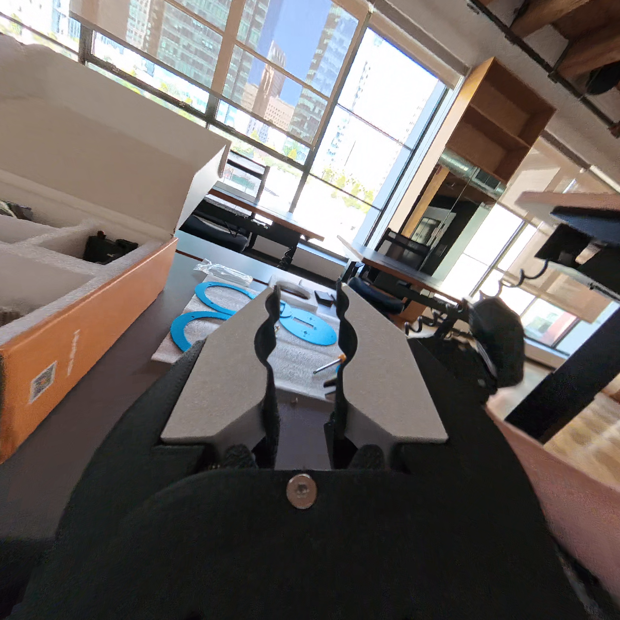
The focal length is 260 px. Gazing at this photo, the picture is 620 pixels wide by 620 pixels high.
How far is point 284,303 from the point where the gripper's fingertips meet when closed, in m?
0.38

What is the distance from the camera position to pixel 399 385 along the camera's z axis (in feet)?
0.25

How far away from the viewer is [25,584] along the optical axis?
108 mm

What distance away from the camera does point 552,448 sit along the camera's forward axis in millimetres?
2175

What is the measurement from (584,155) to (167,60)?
510.7cm

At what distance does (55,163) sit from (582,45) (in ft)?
15.15

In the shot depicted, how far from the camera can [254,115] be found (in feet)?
9.68

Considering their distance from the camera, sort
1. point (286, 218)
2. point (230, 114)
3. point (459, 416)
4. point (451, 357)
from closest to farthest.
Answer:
point (459, 416), point (451, 357), point (286, 218), point (230, 114)

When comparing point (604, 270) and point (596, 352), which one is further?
point (604, 270)

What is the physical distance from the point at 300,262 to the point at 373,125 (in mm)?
1859

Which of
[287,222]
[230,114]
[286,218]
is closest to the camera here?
[287,222]

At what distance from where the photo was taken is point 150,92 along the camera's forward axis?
276.6 cm

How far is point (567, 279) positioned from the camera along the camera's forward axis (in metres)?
4.24

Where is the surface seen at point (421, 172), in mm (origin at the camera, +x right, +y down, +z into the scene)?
(1308, -1616, 3059)

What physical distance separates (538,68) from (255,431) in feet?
15.14

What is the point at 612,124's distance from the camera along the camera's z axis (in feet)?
9.26

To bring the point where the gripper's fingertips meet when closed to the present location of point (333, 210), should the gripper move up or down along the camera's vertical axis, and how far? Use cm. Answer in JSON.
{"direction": "up", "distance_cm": 135.6}

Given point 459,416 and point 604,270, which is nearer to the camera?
point 459,416

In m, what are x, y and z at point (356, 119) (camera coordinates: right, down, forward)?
(0.553, -2.267, 3.104)

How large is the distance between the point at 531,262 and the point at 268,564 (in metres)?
5.39

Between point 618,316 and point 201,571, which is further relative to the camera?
point 618,316

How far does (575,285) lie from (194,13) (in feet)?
20.57

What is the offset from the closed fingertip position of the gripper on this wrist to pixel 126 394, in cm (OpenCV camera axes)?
(-15.6, 8.6, 7.0)

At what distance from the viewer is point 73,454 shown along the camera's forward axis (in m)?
0.17

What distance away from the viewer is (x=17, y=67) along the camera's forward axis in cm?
42.1

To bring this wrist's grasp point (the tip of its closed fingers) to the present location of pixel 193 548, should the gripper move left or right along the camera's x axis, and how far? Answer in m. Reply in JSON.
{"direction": "left", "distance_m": 0.019}

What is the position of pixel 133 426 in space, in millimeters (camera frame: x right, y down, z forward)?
(-45, 30, 66)
